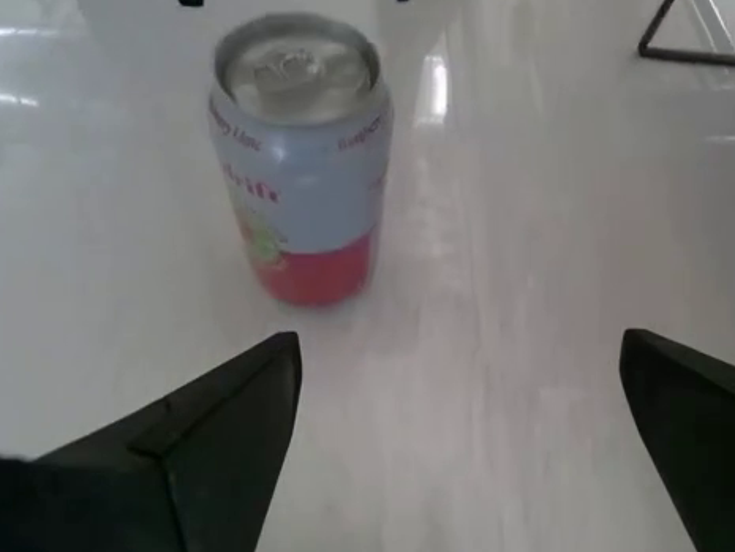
Is it the case that pixel column 358, row 380 lies farther from the camera than pixel column 718, row 499?
(a) Yes
(b) No

(a) Yes

Could you estimate how far pixel column 659, row 282 is from the camera?
(a) 17.8 inches
(b) 6.6 inches
(c) 4.1 inches
(d) 10.9 inches

(d) 10.9 inches

From the camera, how far is pixel column 384, row 119?
(a) 7.0 inches
(b) 4.2 inches

(a) 7.0 inches

Please tell me the depth of pixel column 707, row 189 as seen from the camera.
(a) 12.3 inches
(b) 3.1 inches
(c) 6.2 inches
(d) 24.3 inches

(a) 12.3 inches

Estimate the camera's range to pixel column 459, row 269.
(a) 10.8 inches
(b) 6.3 inches
(c) 18.7 inches
(d) 3.6 inches

(a) 10.8 inches

Depth estimate for pixel column 705, row 388, please.
(a) 1.7 inches
(b) 5.4 inches
(c) 3.0 inches

(c) 3.0 inches

How far is pixel column 358, row 380 from pixel column 718, row 499?
(a) 11.7 inches
(b) 7.1 inches

(b) 7.1 inches

What's the as-the-crow-flies distance from pixel column 705, row 388 to pixel column 459, row 269?
(a) 4.8 inches
(b) 2.9 inches
(c) 7.8 inches
(d) 12.8 inches

(c) 7.8 inches

